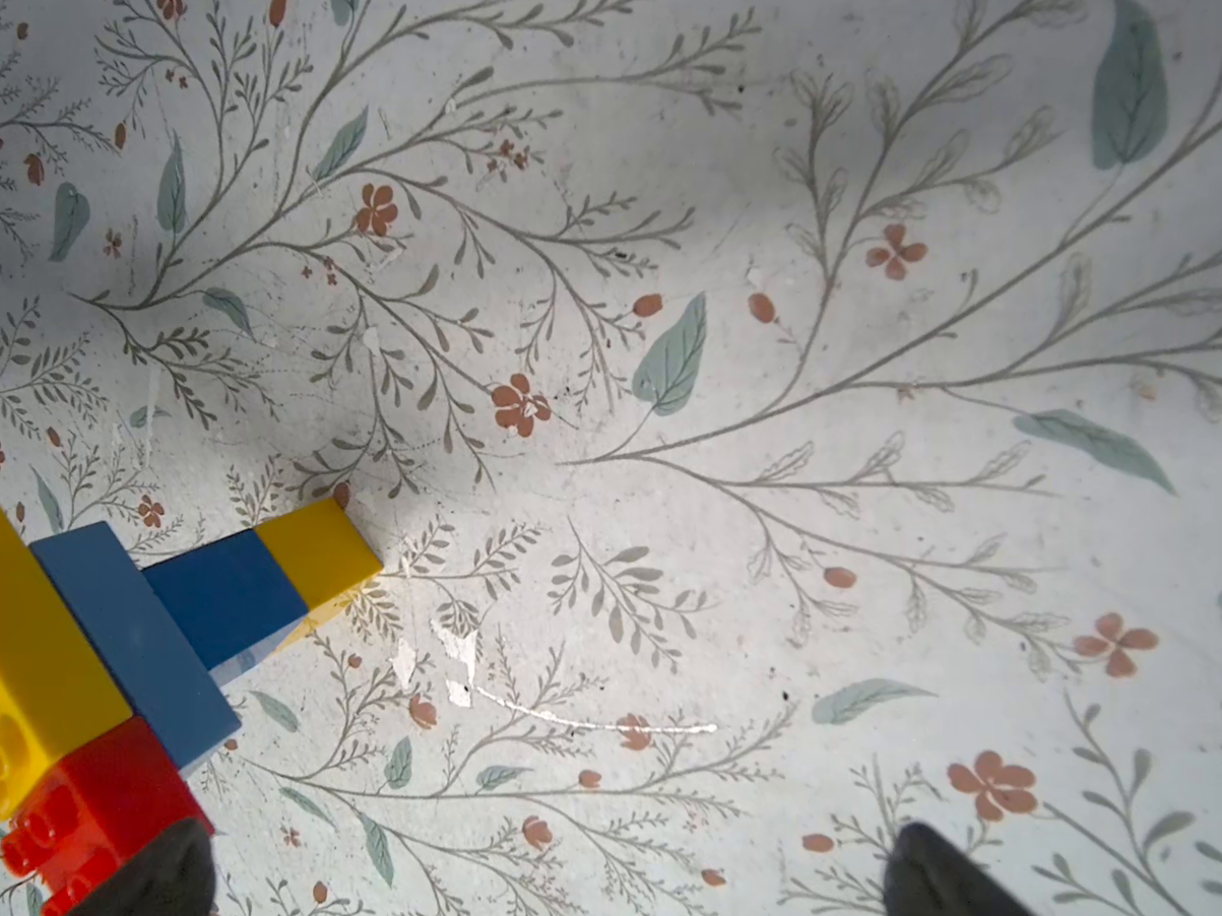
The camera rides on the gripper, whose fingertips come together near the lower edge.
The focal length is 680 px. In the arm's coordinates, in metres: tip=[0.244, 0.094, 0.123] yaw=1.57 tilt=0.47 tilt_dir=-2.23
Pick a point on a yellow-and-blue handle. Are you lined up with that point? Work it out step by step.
Yellow-and-blue handle: at (267, 581)
Where the gripper would land: (710, 583)
Offset right in the image ≈ -0.126 m
Offset up in the image ≈ -0.002 m
Image right, in the arm's axes = (cos(yaw), sin(yaw)) = (cos(1.57), sin(1.57)) = (0.001, 1.000)
Image up, in the arm's axes = (-sin(yaw), cos(yaw)) = (-1.000, 0.001)
Move = offset right × image right + offset up × image up = -0.126 × (0.001, 1.000) + (-0.002) × (-1.000, 0.001) = (0.002, -0.126) m
Target = tip + move = (0.244, 0.094) + (0.002, -0.126) = (0.246, -0.032) m
Length of the move = √(0.002² + (-0.126)²) = 0.126 m
Lined up (within 0.02 m)? 0.126 ≥ 0.02, so no
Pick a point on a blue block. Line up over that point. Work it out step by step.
Blue block: at (105, 632)
Where the gripper would land: (710, 583)
Offset right in the image ≈ -0.128 m
Offset up in the image ≈ 0.001 m
Image right, in the arm's axes = (cos(yaw), sin(yaw)) = (cos(1.57), sin(1.57)) = (0.001, 1.000)
Image up, in the arm's axes = (-sin(yaw), cos(yaw)) = (-1.000, 0.001)
Move = offset right × image right + offset up × image up = -0.128 × (0.001, 1.000) + 0.001 × (-1.000, 0.001) = (-0.001, -0.128) m
Target = tip + move = (0.244, 0.094) + (-0.001, -0.128) = (0.243, -0.034) m
Length of the move = √((-0.001)² + (-0.128)²) = 0.128 m
Lined up already (within 0.02 m)? 0.128 ≥ 0.02, so no
